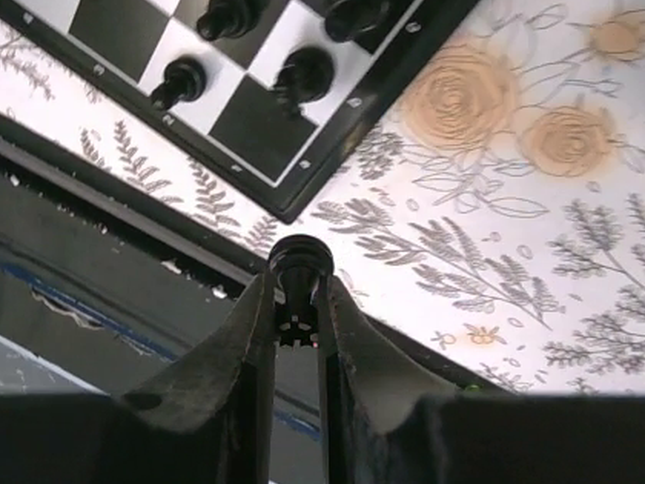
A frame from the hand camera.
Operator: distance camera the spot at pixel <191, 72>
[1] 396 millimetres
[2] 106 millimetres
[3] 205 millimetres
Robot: 3
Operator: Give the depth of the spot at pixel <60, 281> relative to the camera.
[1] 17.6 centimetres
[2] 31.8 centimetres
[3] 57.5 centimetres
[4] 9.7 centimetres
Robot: 2
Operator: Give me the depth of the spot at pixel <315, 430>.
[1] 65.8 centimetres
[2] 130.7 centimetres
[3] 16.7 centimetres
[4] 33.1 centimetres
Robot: 4
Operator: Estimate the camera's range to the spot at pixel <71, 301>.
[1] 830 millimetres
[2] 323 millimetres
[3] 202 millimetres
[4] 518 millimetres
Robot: 2
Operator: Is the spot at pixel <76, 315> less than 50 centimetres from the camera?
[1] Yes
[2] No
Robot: 1
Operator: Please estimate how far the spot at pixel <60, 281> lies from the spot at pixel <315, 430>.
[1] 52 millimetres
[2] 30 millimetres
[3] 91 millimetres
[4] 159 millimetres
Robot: 4
